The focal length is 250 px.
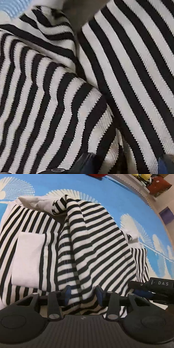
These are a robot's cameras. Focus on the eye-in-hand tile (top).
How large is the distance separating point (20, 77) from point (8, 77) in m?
0.014

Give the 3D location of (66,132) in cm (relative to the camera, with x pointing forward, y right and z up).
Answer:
(16.6, -1.4, -3.0)

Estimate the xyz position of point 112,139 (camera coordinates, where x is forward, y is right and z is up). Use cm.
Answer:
(15.4, 1.6, -3.3)

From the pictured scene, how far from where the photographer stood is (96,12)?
221 millimetres

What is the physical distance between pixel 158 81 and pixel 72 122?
0.070 meters

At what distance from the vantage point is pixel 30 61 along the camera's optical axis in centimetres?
18.2

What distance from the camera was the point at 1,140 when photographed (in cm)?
19.3

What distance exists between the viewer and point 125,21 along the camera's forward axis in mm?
202

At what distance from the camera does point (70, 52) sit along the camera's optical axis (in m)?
0.204

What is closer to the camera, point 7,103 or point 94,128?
point 94,128

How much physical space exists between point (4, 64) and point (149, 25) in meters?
0.121

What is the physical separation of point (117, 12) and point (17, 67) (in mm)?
94

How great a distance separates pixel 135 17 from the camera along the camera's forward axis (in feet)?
0.649

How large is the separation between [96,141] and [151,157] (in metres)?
0.042

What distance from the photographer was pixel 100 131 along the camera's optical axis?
0.155m

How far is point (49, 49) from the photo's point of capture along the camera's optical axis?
0.202 meters

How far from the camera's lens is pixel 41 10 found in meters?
0.210

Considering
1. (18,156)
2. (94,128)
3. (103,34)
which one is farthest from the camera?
(103,34)

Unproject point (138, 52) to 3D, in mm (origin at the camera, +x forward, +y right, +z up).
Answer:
(192, 39, 27)

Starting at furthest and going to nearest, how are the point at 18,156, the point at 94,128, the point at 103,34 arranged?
the point at 103,34 > the point at 18,156 > the point at 94,128

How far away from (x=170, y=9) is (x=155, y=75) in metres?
0.054

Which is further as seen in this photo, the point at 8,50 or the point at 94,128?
the point at 8,50

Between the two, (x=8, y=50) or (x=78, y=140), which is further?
(x=8, y=50)
